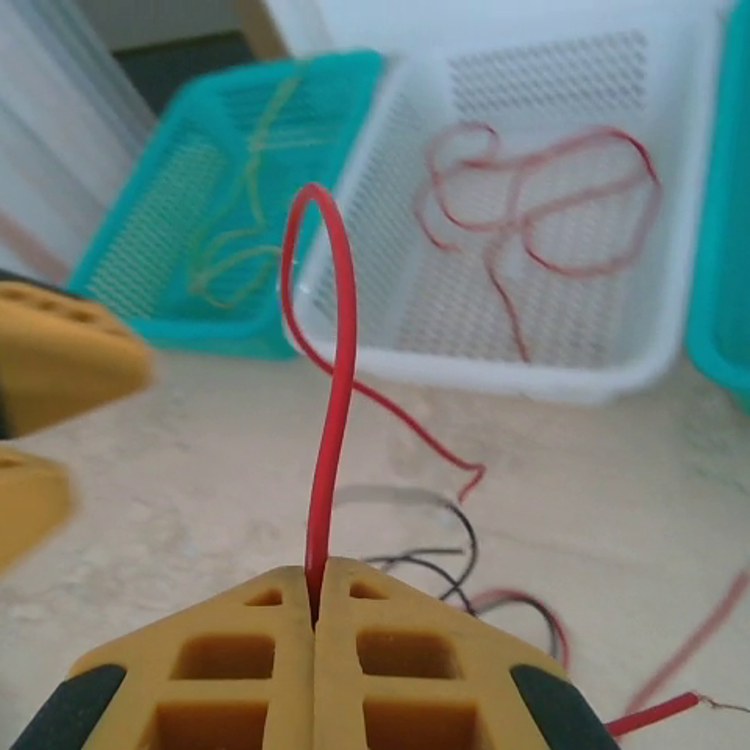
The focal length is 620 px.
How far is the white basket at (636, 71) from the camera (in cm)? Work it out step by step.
Actual size ≈ 27.3 cm
Edges: (347, 167), (699, 211)
Size in pixels = √((699 − 347)² + (211 − 167)²) = 355 px
Depth = focal length × actual size ÷ size in pixels = 620 × 27.3 ÷ 355 = 47.7 cm
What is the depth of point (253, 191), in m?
0.704
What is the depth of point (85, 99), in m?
0.818
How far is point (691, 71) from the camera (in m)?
0.453
